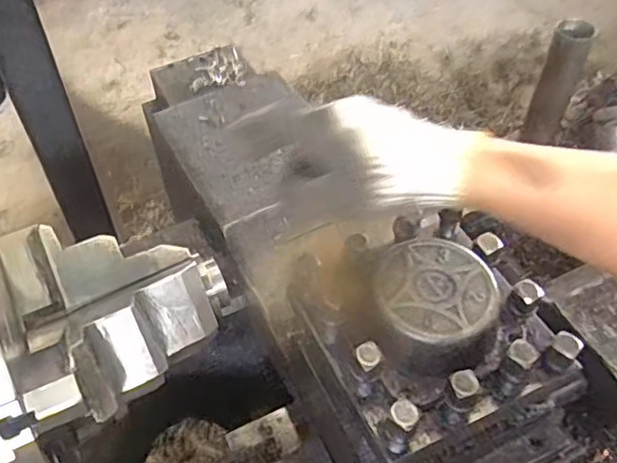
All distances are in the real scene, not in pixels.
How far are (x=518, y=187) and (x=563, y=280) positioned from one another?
9.12 inches

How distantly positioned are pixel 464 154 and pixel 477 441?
0.748 ft

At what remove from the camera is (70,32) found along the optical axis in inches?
96.68

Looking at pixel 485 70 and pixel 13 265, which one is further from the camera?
pixel 485 70

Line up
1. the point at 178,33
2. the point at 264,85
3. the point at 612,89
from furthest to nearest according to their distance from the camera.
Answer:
the point at 178,33
the point at 612,89
the point at 264,85

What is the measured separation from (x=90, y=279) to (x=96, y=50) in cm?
217.6

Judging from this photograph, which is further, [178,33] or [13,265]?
[178,33]

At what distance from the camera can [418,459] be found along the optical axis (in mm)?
464

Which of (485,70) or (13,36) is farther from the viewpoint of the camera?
(485,70)

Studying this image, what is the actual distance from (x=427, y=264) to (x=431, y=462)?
14.5cm

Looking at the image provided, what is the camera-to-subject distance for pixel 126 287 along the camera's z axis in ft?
1.621

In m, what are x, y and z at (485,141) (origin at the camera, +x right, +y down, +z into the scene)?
(0.109, -0.056, 0.390)

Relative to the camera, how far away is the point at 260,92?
2.588 ft

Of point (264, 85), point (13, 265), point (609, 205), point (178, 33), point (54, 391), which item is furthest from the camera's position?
point (178, 33)

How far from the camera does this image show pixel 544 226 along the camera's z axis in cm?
39.4

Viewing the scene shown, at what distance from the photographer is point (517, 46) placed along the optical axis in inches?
88.09

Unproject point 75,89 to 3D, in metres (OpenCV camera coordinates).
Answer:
(-0.858, -0.522, 2.218)

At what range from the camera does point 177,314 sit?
0.488m

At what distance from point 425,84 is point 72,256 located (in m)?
1.498

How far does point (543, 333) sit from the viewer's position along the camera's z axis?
462mm

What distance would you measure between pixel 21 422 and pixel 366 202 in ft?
0.871

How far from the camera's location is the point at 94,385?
42.2 cm

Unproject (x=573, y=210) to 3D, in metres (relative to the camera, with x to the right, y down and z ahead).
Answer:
(0.154, -0.013, 0.377)
